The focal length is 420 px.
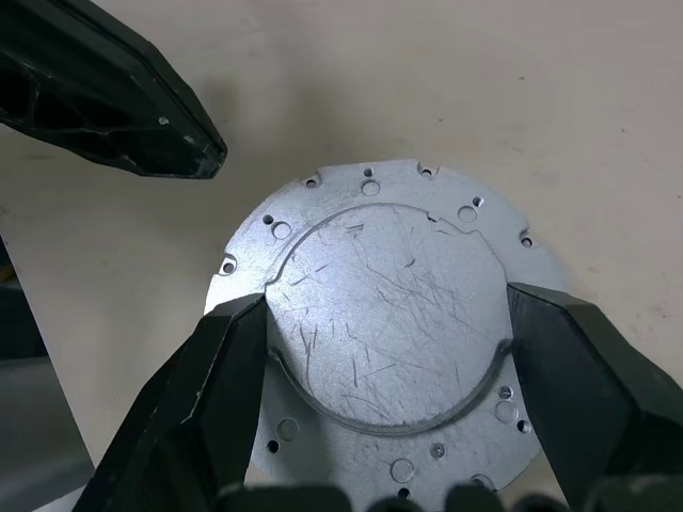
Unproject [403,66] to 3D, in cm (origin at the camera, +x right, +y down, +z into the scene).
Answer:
(2.7, -7.7, 16.9)

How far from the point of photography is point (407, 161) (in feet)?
0.36

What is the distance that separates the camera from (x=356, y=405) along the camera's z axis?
9.1 centimetres

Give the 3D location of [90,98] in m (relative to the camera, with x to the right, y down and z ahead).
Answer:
(-0.055, -0.035, 0.093)

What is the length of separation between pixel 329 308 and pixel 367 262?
0.01 meters

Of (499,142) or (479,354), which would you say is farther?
(499,142)

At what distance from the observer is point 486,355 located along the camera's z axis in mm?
93

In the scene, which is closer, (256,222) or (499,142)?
(256,222)

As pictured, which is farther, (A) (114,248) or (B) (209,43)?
(B) (209,43)

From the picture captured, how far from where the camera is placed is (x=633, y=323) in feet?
0.45

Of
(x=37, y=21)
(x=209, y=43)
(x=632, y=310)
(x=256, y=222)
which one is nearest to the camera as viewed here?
(x=37, y=21)

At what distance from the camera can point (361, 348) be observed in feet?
0.31

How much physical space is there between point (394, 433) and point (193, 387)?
0.152ft

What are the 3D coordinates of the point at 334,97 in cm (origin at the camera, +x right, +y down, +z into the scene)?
(-0.1, -6.2, 16.5)

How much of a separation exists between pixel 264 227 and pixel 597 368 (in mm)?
78

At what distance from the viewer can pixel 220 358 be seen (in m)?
0.07

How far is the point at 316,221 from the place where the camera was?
0.350 feet

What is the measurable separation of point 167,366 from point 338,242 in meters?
0.05

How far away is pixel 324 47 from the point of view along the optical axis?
0.17 metres

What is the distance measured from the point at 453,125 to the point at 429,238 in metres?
0.08

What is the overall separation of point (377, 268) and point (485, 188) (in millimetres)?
36

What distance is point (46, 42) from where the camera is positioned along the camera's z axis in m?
0.09

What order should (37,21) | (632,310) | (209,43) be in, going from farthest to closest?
(209,43) > (632,310) > (37,21)
